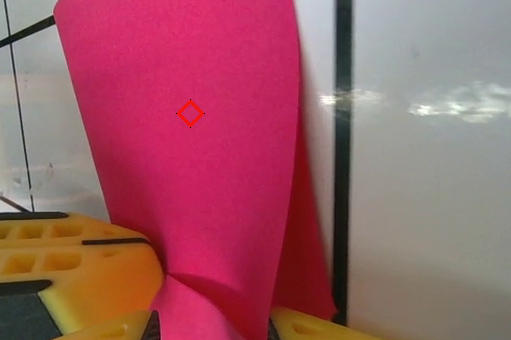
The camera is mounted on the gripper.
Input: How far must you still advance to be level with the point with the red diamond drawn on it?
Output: 1.6 in
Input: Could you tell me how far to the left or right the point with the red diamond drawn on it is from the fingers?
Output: left: 0.2 in
